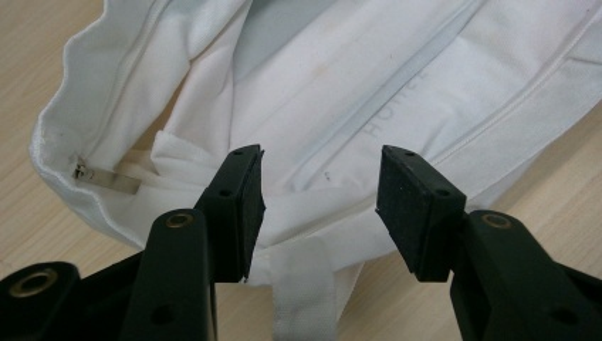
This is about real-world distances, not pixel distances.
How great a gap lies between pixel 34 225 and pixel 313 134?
0.664 ft

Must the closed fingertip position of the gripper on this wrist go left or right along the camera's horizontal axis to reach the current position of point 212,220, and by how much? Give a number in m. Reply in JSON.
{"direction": "left", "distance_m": 0.033}

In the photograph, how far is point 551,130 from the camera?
0.140 m

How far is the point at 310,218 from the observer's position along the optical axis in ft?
0.484

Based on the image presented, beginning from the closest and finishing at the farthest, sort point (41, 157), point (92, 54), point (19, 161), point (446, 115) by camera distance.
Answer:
1. point (41, 157)
2. point (92, 54)
3. point (446, 115)
4. point (19, 161)

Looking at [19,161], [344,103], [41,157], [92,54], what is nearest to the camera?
[41,157]

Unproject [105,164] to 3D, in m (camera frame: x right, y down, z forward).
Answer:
(-0.092, -0.003, 0.145)

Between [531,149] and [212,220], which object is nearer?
[212,220]

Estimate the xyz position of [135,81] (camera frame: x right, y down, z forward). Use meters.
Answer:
(-0.084, -0.045, 0.155)

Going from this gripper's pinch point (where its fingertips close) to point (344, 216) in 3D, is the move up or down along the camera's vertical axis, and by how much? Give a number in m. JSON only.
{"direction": "down", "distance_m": 0.020}

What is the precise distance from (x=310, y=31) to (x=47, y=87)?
0.686 ft

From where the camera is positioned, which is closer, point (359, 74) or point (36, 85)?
point (359, 74)

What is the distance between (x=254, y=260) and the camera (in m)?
0.137

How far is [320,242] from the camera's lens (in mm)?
140

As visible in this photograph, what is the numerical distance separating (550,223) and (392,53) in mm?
133

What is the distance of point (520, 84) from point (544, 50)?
2.2 centimetres

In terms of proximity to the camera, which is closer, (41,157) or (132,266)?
(132,266)

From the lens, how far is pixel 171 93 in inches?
6.66

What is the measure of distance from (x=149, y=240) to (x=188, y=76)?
0.131m

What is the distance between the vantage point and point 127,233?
0.108 metres

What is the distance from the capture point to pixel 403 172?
0.301ft

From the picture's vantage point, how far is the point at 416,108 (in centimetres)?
16.7

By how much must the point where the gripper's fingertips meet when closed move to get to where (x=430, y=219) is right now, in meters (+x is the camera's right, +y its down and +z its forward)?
(0.023, 0.011, -0.033)

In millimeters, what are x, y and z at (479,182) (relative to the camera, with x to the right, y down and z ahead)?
(79, 5, 136)

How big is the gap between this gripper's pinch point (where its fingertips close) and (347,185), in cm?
4.3

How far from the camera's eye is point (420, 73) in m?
0.175

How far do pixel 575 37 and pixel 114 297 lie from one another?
223 mm
